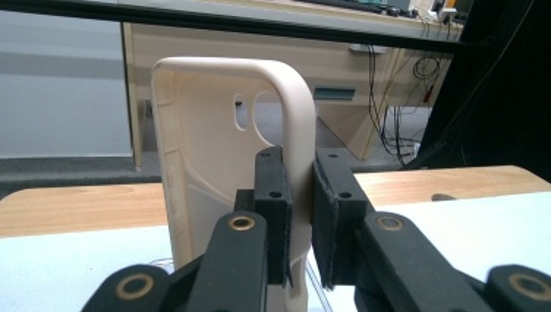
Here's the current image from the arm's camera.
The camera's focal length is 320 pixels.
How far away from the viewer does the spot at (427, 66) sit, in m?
1.61 meters
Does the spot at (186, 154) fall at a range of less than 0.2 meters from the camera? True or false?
true
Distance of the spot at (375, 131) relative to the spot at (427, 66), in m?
0.40 meters
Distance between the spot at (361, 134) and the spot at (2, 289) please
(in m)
1.72 meters
